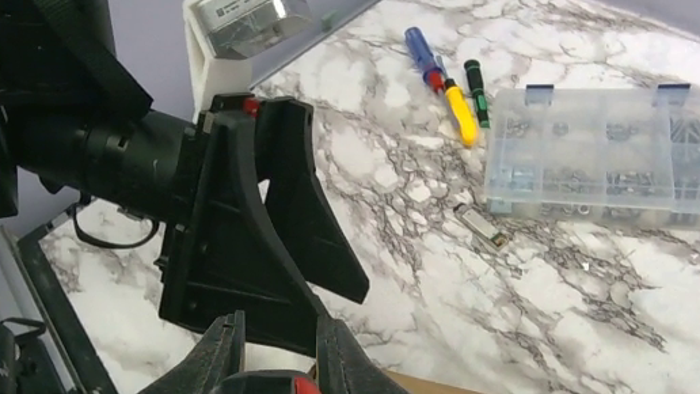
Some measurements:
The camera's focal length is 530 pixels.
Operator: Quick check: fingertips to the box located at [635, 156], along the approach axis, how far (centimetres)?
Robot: 28.9 centimetres
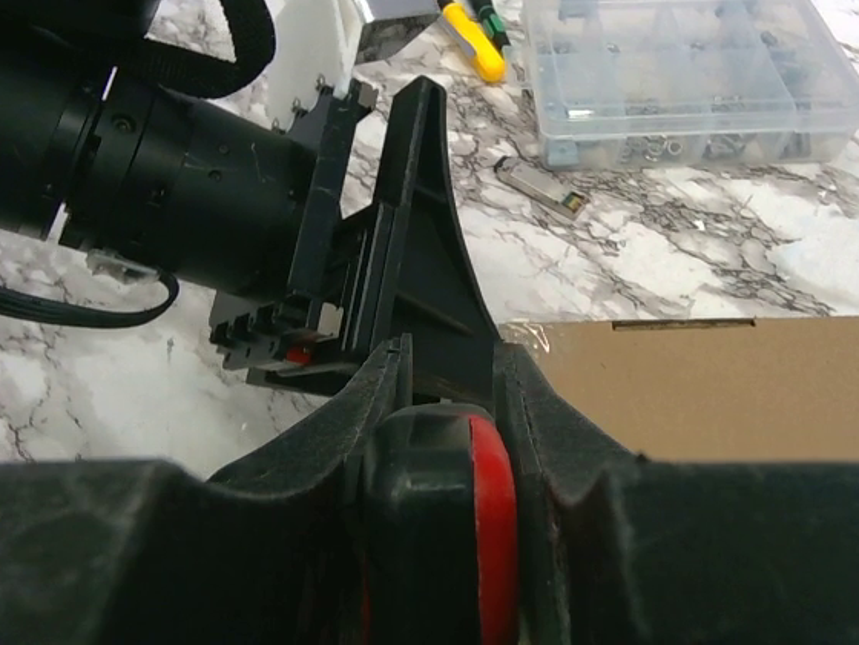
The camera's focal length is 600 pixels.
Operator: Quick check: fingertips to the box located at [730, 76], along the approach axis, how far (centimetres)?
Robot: 26.2 centimetres
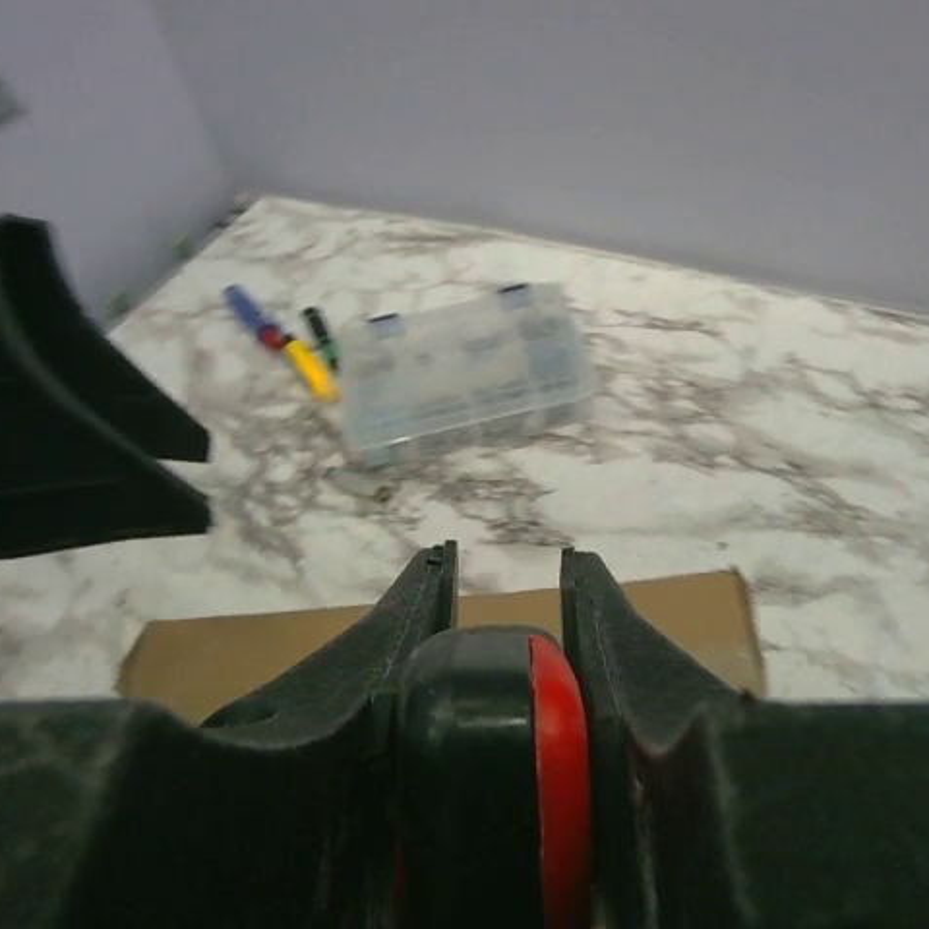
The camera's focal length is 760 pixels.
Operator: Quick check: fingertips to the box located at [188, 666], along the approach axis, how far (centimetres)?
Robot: 5.9 centimetres
